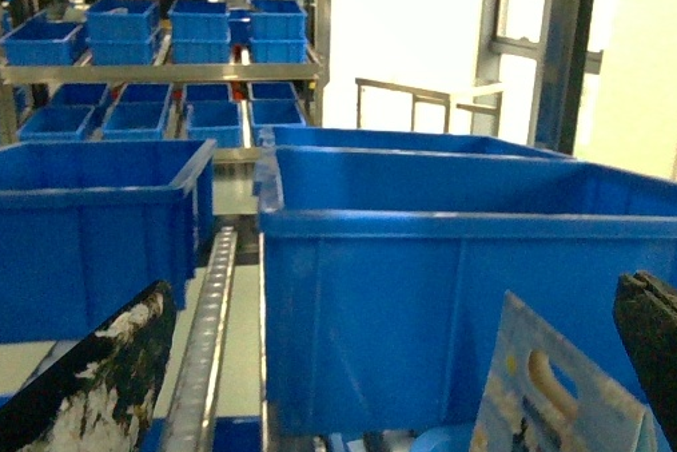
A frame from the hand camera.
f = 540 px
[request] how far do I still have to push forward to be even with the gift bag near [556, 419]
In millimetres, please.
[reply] Roughly 87 mm.
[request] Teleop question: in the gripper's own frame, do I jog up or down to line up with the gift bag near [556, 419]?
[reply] Shift down.
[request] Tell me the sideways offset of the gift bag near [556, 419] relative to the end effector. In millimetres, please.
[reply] Just about 88 mm right.
